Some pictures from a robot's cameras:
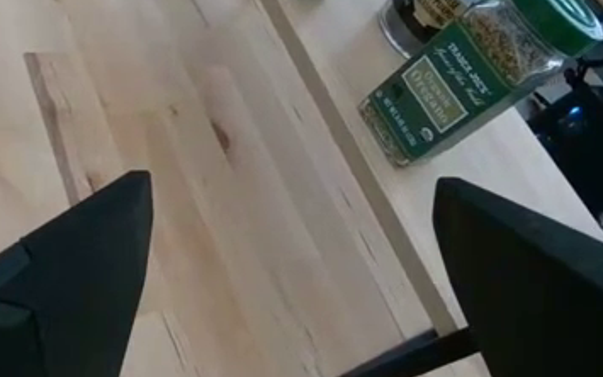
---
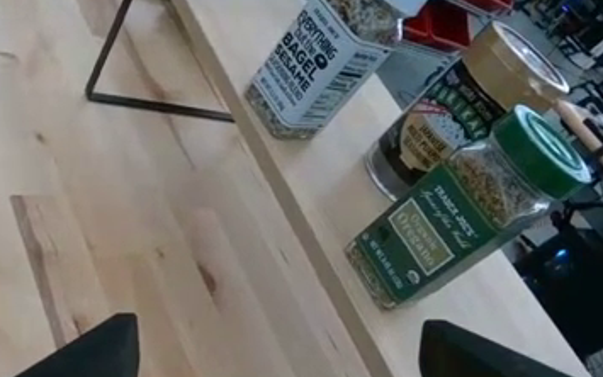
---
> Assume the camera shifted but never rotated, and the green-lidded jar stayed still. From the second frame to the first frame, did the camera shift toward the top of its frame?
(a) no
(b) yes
(a)
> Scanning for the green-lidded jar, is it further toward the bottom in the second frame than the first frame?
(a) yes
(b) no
(a)
